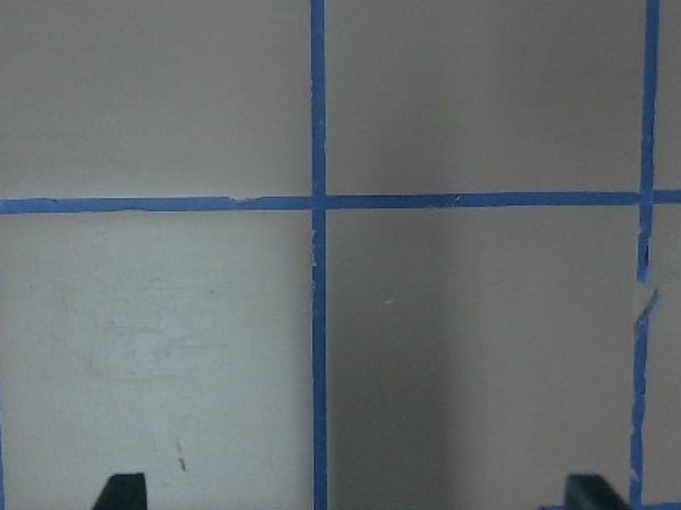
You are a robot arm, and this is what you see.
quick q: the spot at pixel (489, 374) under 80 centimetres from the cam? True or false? True
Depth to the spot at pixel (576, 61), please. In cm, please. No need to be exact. 50 centimetres
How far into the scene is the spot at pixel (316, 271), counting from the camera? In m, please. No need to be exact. 0.50 metres
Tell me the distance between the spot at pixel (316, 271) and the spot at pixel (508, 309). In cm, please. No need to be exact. 15 centimetres
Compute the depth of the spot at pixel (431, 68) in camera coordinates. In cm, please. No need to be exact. 49 centimetres
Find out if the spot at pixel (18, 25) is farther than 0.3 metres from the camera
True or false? True
